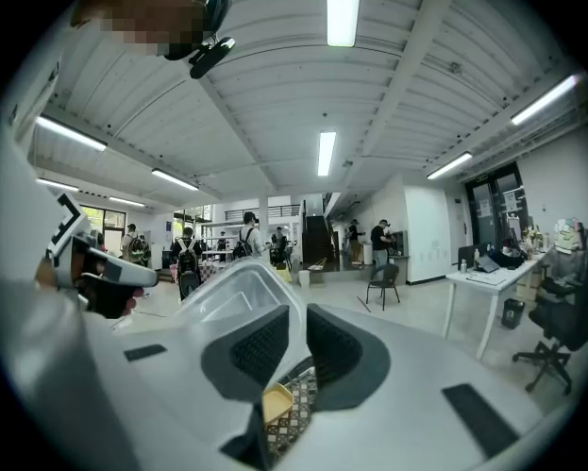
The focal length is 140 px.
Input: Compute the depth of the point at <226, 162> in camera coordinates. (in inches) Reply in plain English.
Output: From the lens, the point at <226, 162> is about 104 in away.
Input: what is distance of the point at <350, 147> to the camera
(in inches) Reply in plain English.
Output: From the viewpoint of this photo, the point at <350, 147> is 92 in away.
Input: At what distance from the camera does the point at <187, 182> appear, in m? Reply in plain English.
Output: The estimated depth of the point at <187, 182> from the camera is 2.55 m.
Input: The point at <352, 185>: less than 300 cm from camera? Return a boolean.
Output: False
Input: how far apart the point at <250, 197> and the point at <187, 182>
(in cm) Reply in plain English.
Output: A string stretched from the point at <250, 197> to the point at <187, 182> would measure 192 cm.
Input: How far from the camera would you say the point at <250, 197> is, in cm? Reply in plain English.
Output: The depth of the point at <250, 197> is 421 cm.
